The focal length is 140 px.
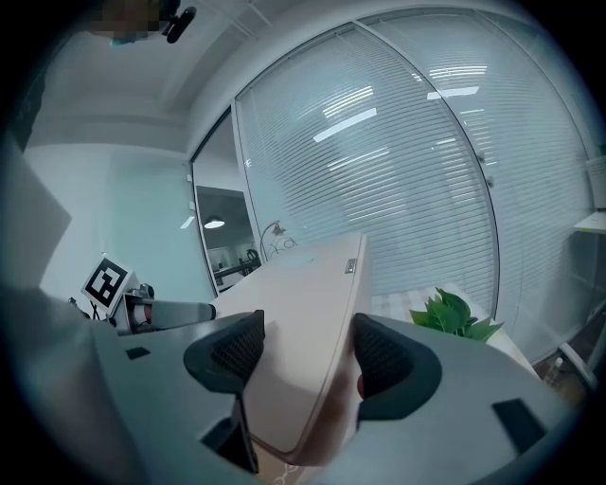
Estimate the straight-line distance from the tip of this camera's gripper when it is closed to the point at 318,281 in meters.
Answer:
0.036

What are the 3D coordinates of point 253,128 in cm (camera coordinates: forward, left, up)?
(79.4, 34.9, 77.7)

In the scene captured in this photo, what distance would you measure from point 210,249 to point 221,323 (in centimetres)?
347.6

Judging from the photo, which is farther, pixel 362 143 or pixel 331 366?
pixel 362 143

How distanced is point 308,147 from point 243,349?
2.554 feet

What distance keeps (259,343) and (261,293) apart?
0.196ft

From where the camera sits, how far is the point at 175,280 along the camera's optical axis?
106.4 centimetres

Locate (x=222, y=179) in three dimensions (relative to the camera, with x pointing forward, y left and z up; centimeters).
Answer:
(192.8, 125.5, 96.6)

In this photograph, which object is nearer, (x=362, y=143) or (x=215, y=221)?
(x=362, y=143)

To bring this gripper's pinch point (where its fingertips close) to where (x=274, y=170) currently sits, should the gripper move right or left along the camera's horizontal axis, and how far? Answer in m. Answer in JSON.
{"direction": "left", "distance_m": 0.163}

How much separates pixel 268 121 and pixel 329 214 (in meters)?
0.727

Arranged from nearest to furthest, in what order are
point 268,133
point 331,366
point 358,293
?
point 331,366 → point 358,293 → point 268,133

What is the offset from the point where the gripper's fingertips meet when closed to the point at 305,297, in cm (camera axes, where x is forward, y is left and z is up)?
(1.1, -0.8, 0.5)

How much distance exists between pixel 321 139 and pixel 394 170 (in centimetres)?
36.5

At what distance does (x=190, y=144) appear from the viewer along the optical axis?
4.179 ft

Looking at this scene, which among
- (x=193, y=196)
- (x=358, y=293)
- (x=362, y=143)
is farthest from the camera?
(x=193, y=196)

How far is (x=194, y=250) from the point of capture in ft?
4.190

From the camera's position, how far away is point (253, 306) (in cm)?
12.6

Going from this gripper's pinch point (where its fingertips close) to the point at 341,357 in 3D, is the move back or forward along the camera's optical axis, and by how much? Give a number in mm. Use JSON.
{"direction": "back", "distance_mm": 40}

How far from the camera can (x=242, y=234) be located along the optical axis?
3.434 m

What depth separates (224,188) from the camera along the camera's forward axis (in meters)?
1.940

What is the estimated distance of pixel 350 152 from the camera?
1.783ft

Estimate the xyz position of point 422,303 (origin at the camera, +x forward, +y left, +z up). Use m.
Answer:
(0.359, -0.377, -0.196)

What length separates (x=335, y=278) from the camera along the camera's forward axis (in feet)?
0.422

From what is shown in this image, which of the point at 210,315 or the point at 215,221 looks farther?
the point at 215,221

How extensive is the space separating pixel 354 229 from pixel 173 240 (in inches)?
63.12

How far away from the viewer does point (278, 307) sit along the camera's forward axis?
0.116 meters
